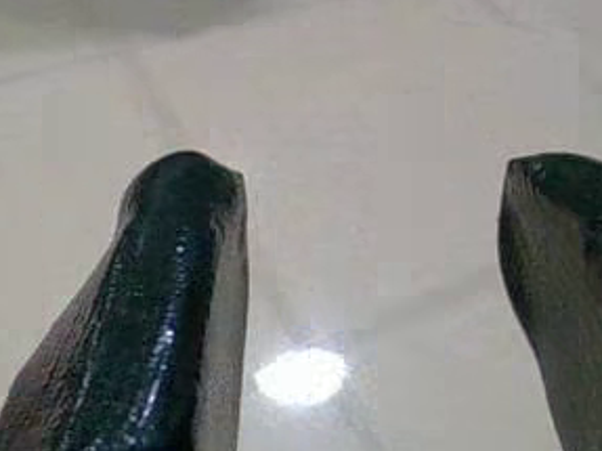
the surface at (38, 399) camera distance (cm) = 6.2
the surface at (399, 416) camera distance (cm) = 73.5
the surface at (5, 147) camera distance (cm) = 91.3
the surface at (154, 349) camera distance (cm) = 6.4
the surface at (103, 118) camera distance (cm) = 94.8
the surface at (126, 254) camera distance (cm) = 7.3
